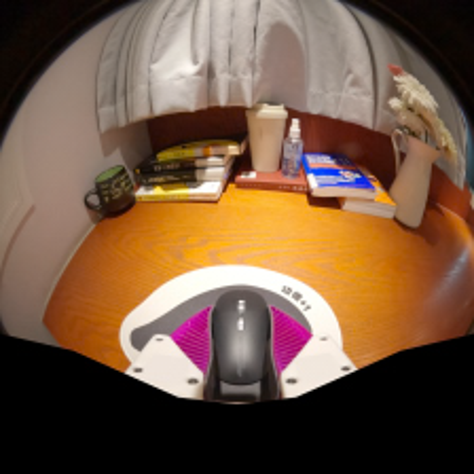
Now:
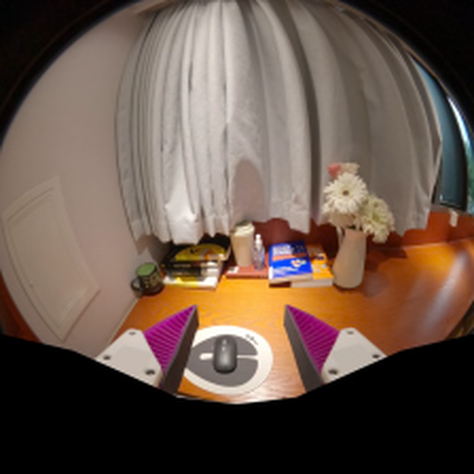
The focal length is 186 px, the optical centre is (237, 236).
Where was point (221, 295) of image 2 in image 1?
[227, 210]
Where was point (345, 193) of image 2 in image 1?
[420, 91]
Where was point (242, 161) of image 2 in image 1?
[279, 24]
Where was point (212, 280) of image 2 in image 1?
[213, 186]
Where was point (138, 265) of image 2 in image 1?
[100, 171]
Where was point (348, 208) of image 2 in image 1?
[428, 105]
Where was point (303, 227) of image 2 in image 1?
[366, 119]
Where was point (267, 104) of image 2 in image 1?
out of view
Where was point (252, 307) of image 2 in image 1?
[287, 233]
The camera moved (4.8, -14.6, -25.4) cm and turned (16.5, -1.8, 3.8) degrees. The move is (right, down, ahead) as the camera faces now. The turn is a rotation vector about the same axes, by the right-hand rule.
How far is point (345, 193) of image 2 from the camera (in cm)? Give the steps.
In image 1: (420, 91)
Lens distortion: too large to triangulate
Depth by eye ≈ 40.3 cm
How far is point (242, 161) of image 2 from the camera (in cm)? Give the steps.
In image 1: (279, 24)
Lens distortion: too large to triangulate
Depth by eye ≈ 50.1 cm
